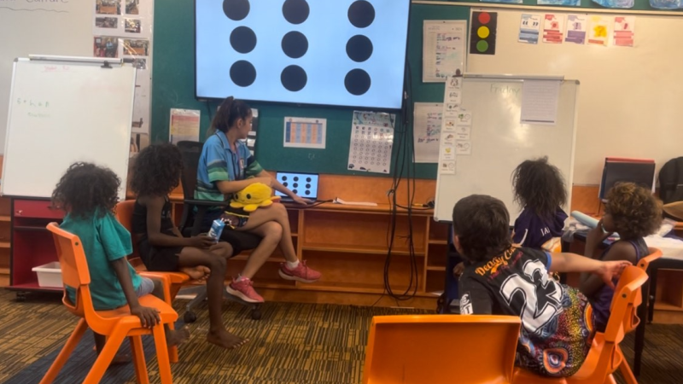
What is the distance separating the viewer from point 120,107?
3.34m

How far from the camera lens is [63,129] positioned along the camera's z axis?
11.0 ft

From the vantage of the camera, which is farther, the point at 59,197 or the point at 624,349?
the point at 624,349

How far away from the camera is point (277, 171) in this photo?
12.2 feet

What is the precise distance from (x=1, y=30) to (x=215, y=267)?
2.54m

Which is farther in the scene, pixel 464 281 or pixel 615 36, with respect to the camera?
pixel 615 36

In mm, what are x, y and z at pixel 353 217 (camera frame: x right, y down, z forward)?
(81, 177, 3752)

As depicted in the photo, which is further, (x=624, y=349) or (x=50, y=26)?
(x=50, y=26)

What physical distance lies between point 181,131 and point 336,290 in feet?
5.06

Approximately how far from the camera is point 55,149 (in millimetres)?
3334

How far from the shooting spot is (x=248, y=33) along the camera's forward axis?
3611mm

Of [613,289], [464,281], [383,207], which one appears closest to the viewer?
[464,281]

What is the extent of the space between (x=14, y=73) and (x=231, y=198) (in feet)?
5.34

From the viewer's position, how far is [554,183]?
7.79ft

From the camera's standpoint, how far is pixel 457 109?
3209 millimetres

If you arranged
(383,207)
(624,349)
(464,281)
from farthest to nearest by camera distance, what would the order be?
(383,207)
(624,349)
(464,281)

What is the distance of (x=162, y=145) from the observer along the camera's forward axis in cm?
260

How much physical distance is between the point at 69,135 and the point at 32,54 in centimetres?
86

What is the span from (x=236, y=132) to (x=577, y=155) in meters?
2.26

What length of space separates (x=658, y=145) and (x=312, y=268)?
8.13ft

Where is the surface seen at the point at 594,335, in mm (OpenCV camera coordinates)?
(806, 458, 1703)

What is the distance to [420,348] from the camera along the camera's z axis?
1192 millimetres

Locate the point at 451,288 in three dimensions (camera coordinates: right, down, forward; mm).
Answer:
(682, 597, 3324)
